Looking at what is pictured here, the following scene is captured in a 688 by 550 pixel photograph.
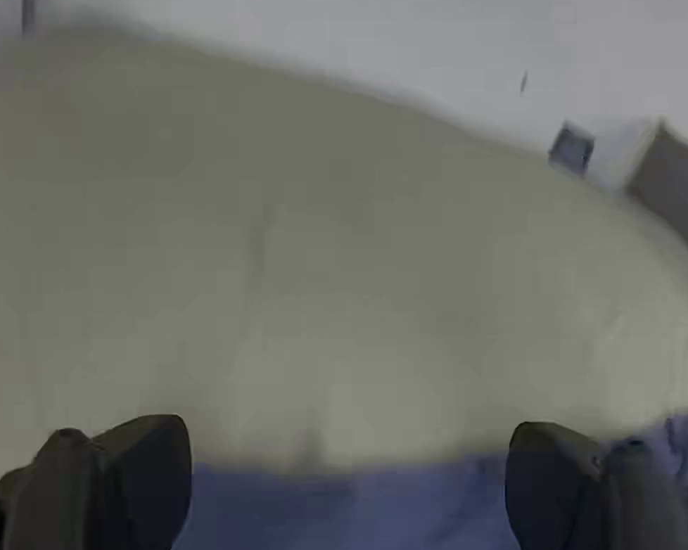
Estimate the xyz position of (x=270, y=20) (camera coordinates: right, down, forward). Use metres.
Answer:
(-0.210, -0.705, 0.953)

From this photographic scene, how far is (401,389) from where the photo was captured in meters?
0.328

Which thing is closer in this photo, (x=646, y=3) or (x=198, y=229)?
(x=198, y=229)

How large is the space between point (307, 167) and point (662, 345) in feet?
2.146

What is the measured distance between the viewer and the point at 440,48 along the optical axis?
1027 mm

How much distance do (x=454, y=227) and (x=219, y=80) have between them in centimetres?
57.3

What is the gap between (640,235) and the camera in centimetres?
92.8

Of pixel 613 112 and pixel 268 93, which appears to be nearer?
pixel 268 93

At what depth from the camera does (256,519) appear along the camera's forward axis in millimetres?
220

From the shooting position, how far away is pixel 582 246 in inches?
27.54

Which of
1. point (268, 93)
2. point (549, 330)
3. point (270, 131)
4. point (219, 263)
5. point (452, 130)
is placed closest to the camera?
point (219, 263)

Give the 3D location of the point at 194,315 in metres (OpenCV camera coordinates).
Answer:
(-0.123, 0.034, 0.314)

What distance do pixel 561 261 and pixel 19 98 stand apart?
3.080 feet

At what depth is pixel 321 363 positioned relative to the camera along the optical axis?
32.3 cm

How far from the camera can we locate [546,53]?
3.378 feet

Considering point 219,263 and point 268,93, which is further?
point 268,93

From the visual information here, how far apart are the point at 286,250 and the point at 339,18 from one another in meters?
0.884

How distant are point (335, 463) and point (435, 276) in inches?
10.34

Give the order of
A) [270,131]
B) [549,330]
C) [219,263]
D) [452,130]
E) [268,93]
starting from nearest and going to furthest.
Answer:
[219,263], [549,330], [270,131], [268,93], [452,130]

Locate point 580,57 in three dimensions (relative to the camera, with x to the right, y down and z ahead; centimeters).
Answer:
(77.9, -70.7, 103.0)

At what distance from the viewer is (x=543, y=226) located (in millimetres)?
703

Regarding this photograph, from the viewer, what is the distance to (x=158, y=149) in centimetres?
46.8

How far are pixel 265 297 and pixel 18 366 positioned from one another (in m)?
0.216
